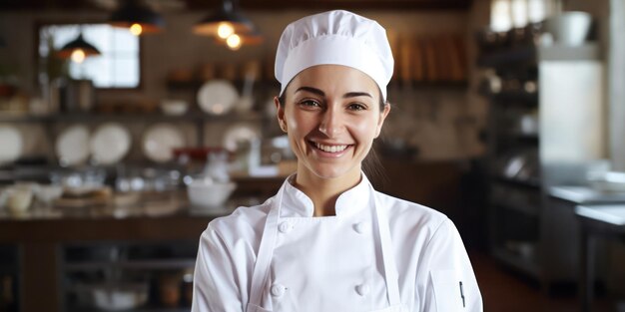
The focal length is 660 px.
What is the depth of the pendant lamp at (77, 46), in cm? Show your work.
Opposite edges: (60, 57), (84, 38)
True span ≈ 21.0 cm
Apparent span = sqrt((84 - 60)^2 + (57 - 38)^2) = 31 px
Distance = focal length * true span / apparent span = 660 * 21.0 / 31 = 447.1 cm
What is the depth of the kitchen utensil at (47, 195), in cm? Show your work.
Opposite edges: (34, 192), (62, 192)
True span ≈ 15.5 cm
Apparent span = 62 - 34 = 28 px
Distance = focal length * true span / apparent span = 660 * 15.5 / 28 = 365.4 cm
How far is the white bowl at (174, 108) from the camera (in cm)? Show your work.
Opposite edges: (160, 107), (188, 107)
True span ≈ 31.0 cm
Apparent span = 188 - 160 = 28 px
Distance = focal length * true span / apparent span = 660 * 31.0 / 28 = 730.7 cm
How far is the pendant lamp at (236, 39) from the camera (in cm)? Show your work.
Opposite edges: (217, 43), (261, 34)
True span ≈ 35.1 cm
Apparent span = sqrt((261 - 217)^2 + (43 - 34)^2) = 45 px
Distance = focal length * true span / apparent span = 660 * 35.1 / 45 = 514.8 cm
